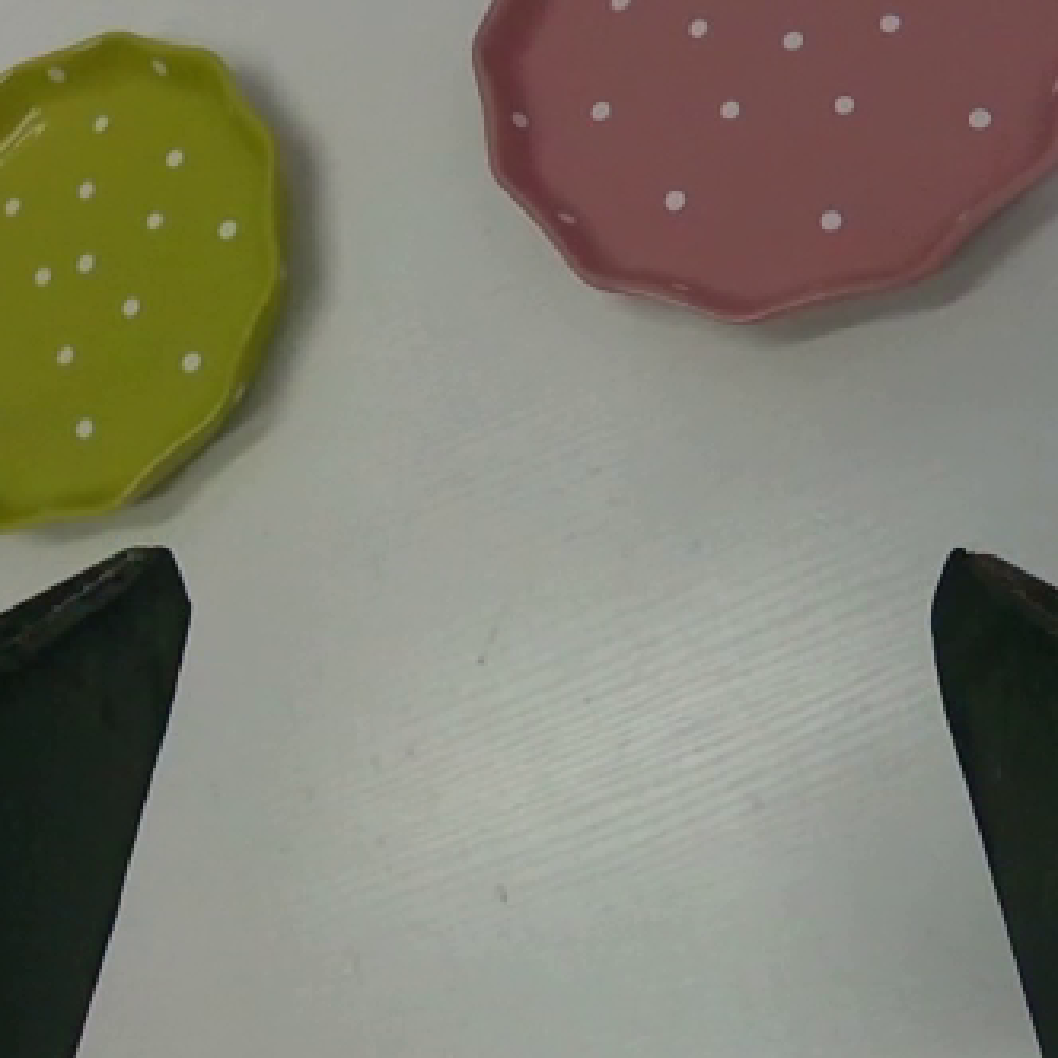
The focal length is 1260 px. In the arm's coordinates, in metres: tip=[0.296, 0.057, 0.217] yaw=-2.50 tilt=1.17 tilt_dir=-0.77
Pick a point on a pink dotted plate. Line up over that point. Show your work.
Pink dotted plate: pixel (791, 39)
Going straight down, the gripper lands at: (839, 687)
Error right in the image ≈ -0.001 m
Error up in the image ≈ 0.199 m
Image right, in the arm's axes = (cos(yaw), sin(yaw)) = (cos(-2.50), sin(-2.50)) = (-0.801, -0.598)
Image up, in the arm's axes = (-sin(yaw), cos(yaw)) = (0.598, -0.801)
Move = error right * image right + error up * image up = -0.001 * (-0.801, -0.598) + 0.199 * (0.598, -0.801) = (0.120, -0.159) m
Goal = tip + move = (0.296, 0.057) + (0.120, -0.159) = (0.416, -0.102) m
Distance to move = sqrt(0.120^2 + (-0.159)^2) = 0.199 m
Lined up before the move (within 0.02 m)? 0.199 >= 0.02, so no
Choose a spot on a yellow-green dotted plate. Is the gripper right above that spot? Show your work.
Yellow-green dotted plate: pixel (74, 266)
Going straight down, the gripper lands at: (839, 687)
Error right in the image ≈ -0.274 m
Error up in the image ≈ 0.161 m
Image right, in the arm's axes = (cos(yaw), sin(yaw)) = (cos(-2.50), sin(-2.50)) = (-0.801, -0.598)
Image up, in the arm's axes = (-sin(yaw), cos(yaw)) = (0.598, -0.801)
Move = error right * image right + error up * image up = -0.274 * (-0.801, -0.598) + 0.161 * (0.598, -0.801) = (0.316, 0.035) m
Goal = tip + move = (0.296, 0.057) + (0.316, 0.035) = (0.612, 0.092) m
Distance to move = sqrt(0.316^2 + 0.035^2) = 0.318 m
Lined up (within 0.02 m)? 0.318 >= 0.02, so no
